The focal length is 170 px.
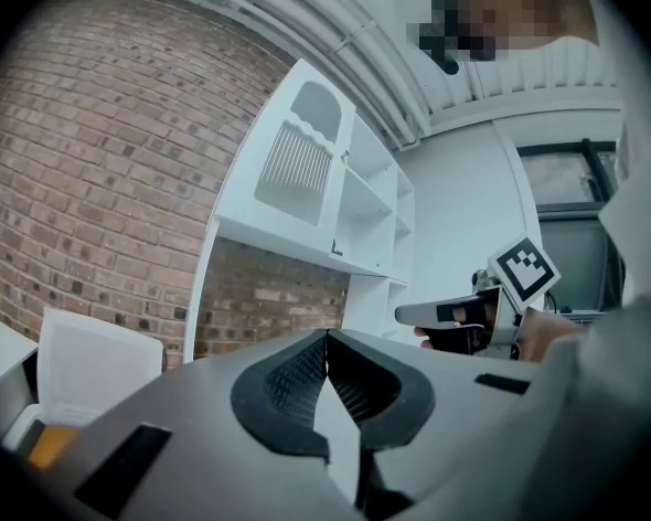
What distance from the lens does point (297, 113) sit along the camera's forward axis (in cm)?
36.7

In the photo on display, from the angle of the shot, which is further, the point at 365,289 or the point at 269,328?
the point at 365,289

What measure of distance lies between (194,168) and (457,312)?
0.774 metres

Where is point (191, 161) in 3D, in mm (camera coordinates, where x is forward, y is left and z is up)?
(436, 476, 343)

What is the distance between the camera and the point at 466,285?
0.912m

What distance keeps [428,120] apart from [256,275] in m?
1.874

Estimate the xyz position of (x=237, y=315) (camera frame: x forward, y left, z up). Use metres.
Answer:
(0.587, 0.336, -0.214)

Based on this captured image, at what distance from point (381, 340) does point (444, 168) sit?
1691 millimetres

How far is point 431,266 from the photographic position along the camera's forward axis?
3.601 feet

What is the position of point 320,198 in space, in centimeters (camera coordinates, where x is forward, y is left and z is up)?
(43.7, 1.4, 17.1)

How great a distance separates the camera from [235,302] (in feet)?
1.907

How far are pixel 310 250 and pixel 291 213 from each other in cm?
11.4

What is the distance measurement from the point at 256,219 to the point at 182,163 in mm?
443

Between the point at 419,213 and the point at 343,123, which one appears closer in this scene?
the point at 343,123

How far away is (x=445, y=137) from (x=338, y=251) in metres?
1.637

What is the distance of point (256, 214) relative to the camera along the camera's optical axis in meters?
0.317

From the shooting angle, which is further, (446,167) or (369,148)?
(446,167)

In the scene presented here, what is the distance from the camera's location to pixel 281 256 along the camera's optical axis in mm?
710

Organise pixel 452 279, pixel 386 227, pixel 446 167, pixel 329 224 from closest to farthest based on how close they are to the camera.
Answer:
1. pixel 329 224
2. pixel 386 227
3. pixel 452 279
4. pixel 446 167

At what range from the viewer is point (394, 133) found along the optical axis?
47.13 inches

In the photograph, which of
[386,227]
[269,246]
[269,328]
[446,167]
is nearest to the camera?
[269,246]

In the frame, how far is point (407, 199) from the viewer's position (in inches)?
40.29

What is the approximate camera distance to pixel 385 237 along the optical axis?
2.574ft
